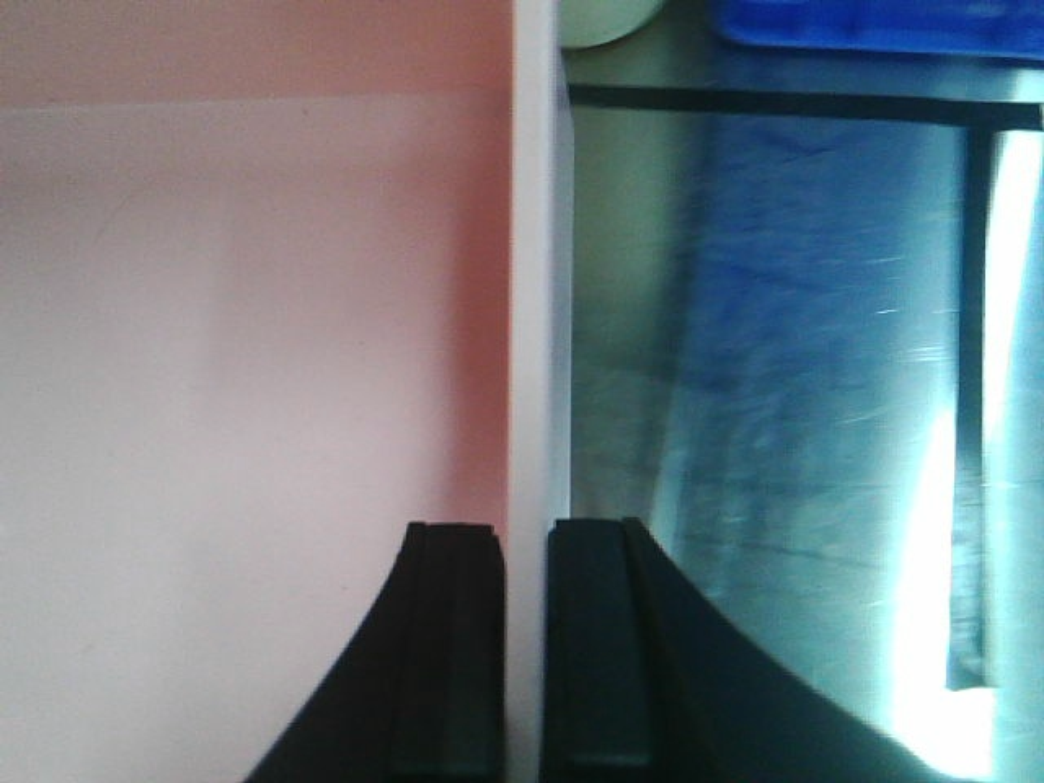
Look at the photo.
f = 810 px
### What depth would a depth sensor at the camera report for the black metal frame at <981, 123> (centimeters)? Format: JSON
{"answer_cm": 39.1}

